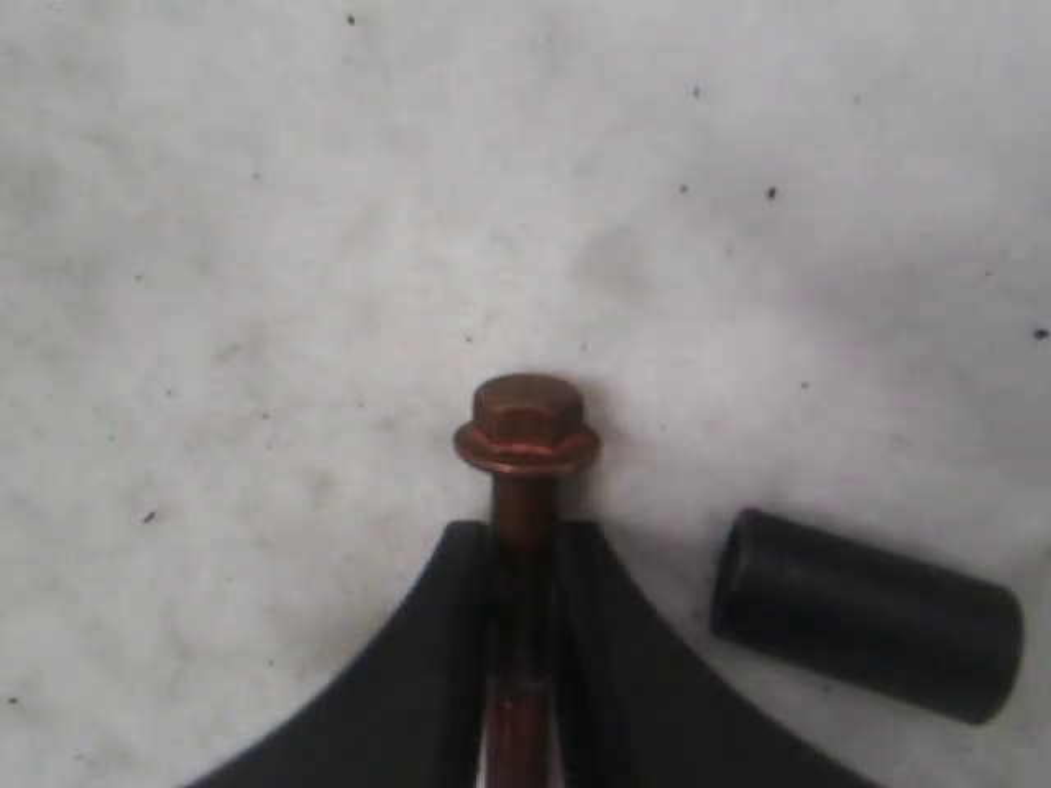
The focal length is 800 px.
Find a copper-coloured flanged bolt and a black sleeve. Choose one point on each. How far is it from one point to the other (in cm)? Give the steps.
Copper-coloured flanged bolt: at (526, 432), depth ≈ 10.6 cm
Black sleeve: at (866, 616), depth ≈ 9.9 cm
Offset in the image plane ≈ 4.7 cm
Depth offset = 10.6 - 9.9 = 0.7 cm
Straight-line distance = sqrt(offset in the image plane^2 + depth offset^2) = sqrt(4.7^2 + 0.7^2) = 4.8 cm
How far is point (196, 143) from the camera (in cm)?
12.5
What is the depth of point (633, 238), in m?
0.11
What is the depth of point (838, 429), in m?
0.11
